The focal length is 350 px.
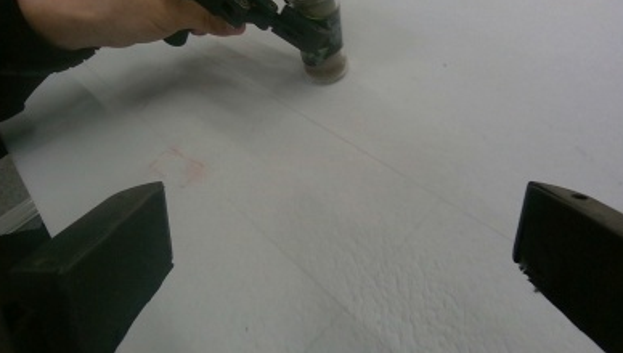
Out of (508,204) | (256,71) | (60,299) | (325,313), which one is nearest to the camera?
(60,299)

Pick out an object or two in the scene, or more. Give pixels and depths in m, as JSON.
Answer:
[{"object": "faint reddish stain", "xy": [179, 164], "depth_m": 0.277}, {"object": "jar", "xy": [333, 36], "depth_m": 0.269}]

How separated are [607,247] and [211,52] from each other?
370 millimetres

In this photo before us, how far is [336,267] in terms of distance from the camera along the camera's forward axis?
20.8cm

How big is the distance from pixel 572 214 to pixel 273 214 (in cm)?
18.2

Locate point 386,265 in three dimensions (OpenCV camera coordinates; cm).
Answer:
(4.4, 5.2, 20.4)

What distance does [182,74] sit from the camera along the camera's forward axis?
349 mm

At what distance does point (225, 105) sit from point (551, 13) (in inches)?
12.10

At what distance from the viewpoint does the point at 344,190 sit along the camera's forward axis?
0.239 meters

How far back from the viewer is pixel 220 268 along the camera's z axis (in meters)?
0.220

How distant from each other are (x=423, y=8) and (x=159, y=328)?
361 millimetres

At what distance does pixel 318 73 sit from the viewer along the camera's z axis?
0.295 m

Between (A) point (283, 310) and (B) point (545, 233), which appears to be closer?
(B) point (545, 233)

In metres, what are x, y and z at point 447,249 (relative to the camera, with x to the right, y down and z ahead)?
(0.079, 0.043, 0.204)

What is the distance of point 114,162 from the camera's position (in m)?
0.290

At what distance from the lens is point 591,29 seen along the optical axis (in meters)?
0.295

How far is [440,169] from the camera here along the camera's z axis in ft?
0.777

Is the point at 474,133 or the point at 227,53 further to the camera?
the point at 227,53
